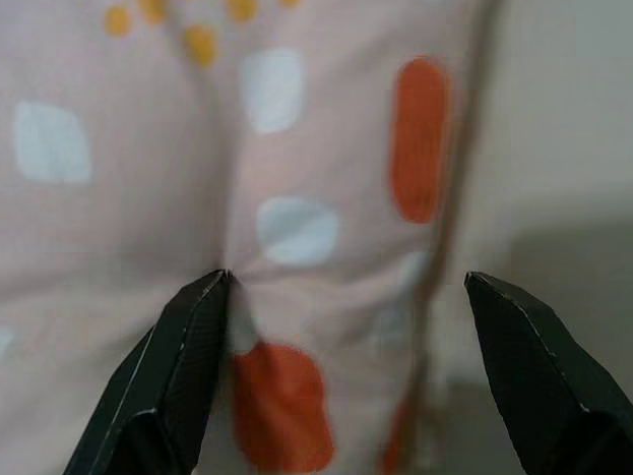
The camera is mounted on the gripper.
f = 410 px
- Range to the point at (405, 374) (centimeters)? Reply in plain English.
- Depth: 10.1 centimeters.
- Would you say the point at (325, 77) sits under 5 centimeters away from the camera?
- Nope
- depth from camera for the point at (217, 292)
[centimeters] Reply in plain English.
- About 9.0 centimeters.
- Quick sanity check: the point at (303, 367) more than 7 centimeters out from the camera?
- Yep
- Quick one: depth of the point at (212, 226) (centimeters)? Reply in plain English.
- 9.6 centimeters or so.
- Need depth of the point at (252, 391) from the camera. [centimeters] Reply in plain English.
- Around 9.5 centimeters.
- I want to know how far the point at (20, 62) is from the camera. [centimeters] Reply in plain English.
- Approximately 8.3 centimeters.
- Find the distance between the point at (252, 391) and the point at (405, 374). [centimeters] Reply in plain English.
- Around 3.7 centimeters, point to point.
